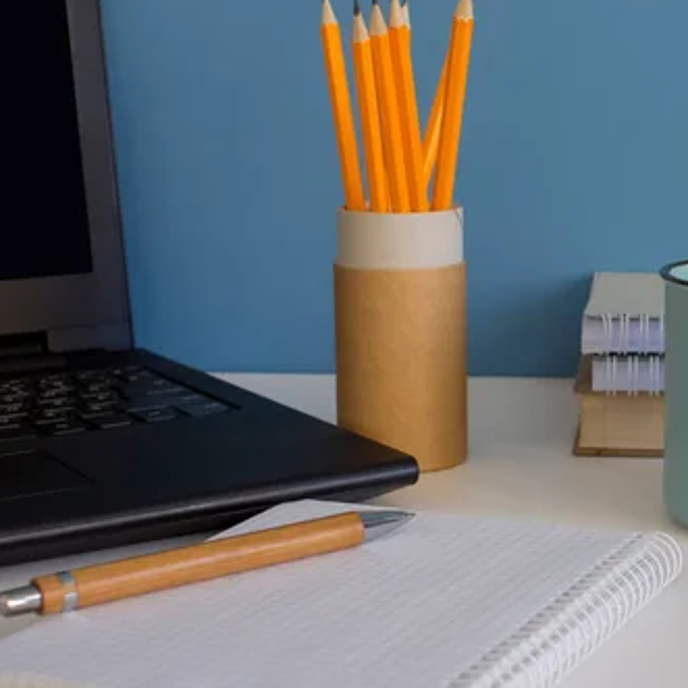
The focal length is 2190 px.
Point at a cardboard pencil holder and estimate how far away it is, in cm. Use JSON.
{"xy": [402, 333], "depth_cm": 82.8}
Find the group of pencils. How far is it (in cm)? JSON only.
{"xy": [395, 109], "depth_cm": 82.1}
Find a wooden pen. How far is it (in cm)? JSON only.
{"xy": [196, 564], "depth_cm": 66.9}
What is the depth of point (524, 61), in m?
0.974
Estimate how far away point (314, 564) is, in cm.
68.8
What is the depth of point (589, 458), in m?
0.852
